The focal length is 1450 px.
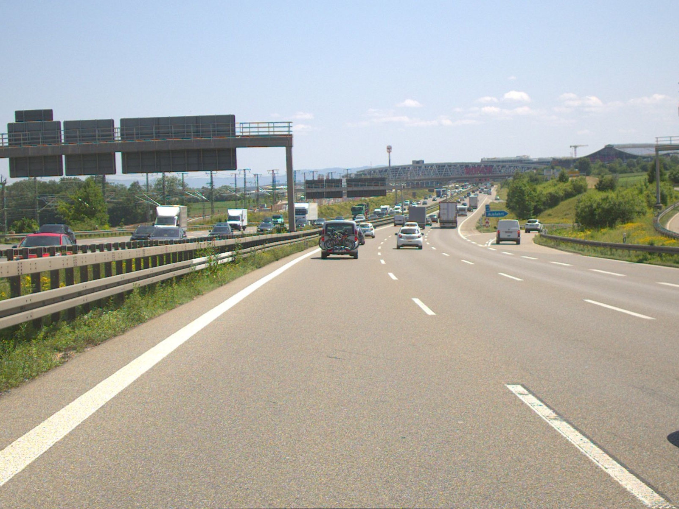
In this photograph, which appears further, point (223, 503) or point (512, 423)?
point (512, 423)

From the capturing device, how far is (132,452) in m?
10.1

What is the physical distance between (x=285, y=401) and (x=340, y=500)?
4.74m

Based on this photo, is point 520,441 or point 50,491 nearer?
point 50,491

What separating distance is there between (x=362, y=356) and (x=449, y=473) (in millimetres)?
8423

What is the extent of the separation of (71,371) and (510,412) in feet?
17.7

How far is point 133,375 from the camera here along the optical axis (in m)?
15.3

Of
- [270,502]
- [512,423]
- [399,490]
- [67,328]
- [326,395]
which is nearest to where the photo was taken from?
[270,502]

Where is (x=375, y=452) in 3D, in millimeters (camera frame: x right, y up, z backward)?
(252, -1382, -10208)

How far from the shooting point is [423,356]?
703 inches

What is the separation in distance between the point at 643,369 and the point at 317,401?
4917mm

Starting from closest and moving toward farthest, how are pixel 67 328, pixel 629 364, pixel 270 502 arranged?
pixel 270 502 < pixel 629 364 < pixel 67 328

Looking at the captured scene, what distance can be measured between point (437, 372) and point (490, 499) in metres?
7.44

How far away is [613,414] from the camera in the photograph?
1242 centimetres

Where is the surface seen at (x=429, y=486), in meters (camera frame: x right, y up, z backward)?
(0.55, -1.41, -8.89)

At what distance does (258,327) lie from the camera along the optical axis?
23.0 metres

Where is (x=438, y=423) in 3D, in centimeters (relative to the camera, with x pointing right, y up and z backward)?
(80, -136, -1173)

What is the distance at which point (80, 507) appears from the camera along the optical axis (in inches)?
320

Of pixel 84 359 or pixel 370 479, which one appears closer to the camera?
pixel 370 479

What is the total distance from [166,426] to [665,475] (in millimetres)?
3961

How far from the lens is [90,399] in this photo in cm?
1313

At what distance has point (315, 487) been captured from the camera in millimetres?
8829

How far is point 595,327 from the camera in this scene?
23.5 m
